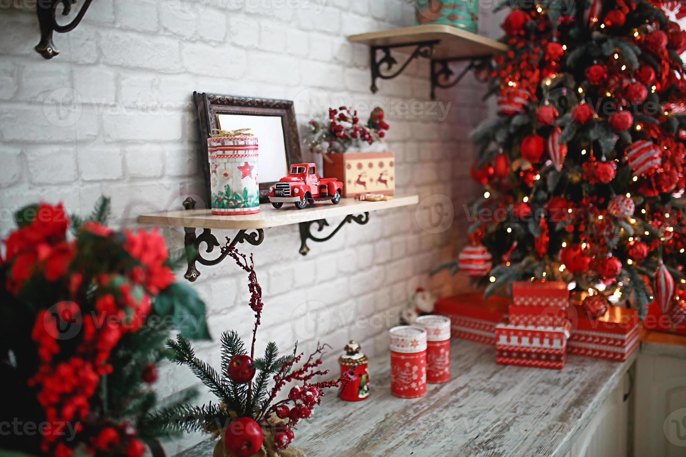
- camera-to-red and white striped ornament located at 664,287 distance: 212 cm.
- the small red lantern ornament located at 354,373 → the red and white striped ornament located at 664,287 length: 82 cm.
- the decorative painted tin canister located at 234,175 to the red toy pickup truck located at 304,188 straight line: 17 cm.
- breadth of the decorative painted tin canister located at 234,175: 9 cm.
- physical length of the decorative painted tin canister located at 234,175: 15 cm.
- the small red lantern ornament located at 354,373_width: 6 cm.
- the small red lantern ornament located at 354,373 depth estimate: 191 cm.
